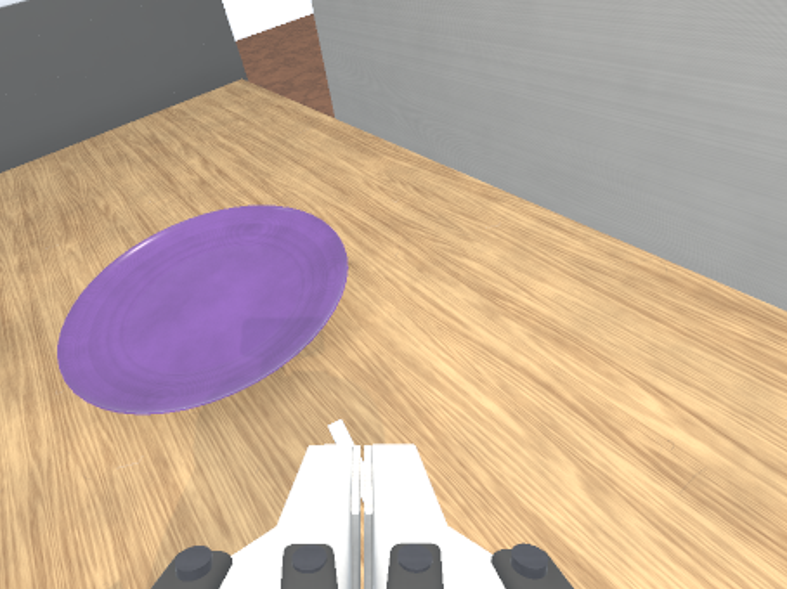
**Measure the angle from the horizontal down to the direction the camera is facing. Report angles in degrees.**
44

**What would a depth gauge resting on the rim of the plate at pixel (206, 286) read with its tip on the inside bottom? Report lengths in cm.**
2

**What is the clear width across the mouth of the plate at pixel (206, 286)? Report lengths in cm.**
26

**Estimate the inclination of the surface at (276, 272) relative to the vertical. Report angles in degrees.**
90

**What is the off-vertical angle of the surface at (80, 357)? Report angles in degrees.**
69

